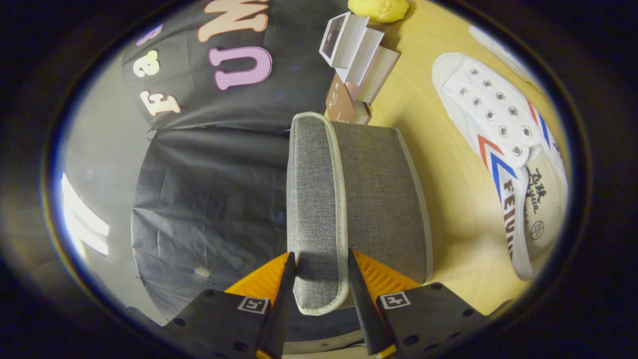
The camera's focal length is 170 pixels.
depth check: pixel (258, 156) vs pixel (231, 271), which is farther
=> pixel (258, 156)
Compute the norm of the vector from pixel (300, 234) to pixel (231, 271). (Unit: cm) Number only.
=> 79.0
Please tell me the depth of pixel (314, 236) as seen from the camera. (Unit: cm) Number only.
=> 14.0
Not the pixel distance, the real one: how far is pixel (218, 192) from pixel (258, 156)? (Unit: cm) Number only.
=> 32.9
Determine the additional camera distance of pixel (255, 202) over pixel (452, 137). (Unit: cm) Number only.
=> 65.9
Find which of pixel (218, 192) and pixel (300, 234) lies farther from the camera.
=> pixel (218, 192)
